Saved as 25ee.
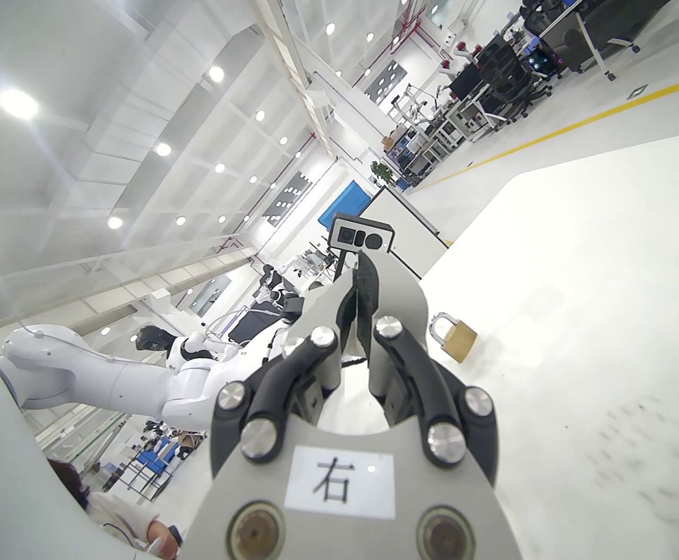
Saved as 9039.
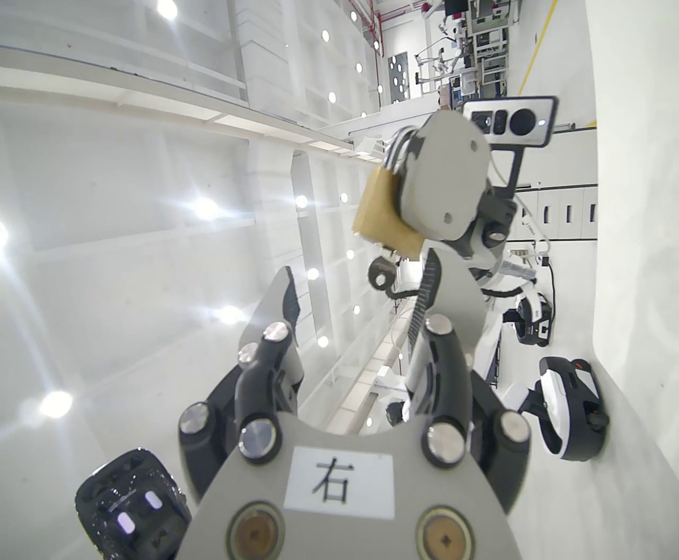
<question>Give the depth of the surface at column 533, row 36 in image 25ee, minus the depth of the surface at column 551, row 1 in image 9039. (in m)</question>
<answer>1.05 m</answer>
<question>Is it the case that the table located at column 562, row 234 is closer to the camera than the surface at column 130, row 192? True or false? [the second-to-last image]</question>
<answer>true</answer>
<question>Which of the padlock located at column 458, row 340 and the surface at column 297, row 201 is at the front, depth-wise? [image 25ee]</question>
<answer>the padlock located at column 458, row 340</answer>
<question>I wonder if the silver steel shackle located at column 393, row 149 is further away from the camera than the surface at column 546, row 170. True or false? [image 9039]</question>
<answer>false</answer>
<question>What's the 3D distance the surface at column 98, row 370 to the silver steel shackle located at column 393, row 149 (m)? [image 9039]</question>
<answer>3.31 m</answer>
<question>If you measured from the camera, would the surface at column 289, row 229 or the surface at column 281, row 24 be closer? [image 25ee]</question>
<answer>the surface at column 281, row 24</answer>
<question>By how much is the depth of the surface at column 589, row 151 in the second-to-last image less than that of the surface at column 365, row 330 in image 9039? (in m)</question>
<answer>4.21 m</answer>
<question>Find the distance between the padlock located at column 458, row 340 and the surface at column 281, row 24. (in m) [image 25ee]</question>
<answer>4.03 m</answer>
